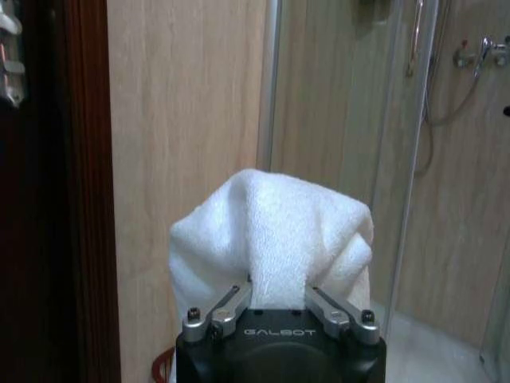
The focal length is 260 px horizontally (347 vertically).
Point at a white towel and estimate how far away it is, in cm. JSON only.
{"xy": [282, 229], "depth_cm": 17.7}
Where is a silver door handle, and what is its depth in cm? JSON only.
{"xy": [413, 56], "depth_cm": 63.0}
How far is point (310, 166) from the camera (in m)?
0.805
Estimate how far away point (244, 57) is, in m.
0.770
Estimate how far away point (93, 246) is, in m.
0.505
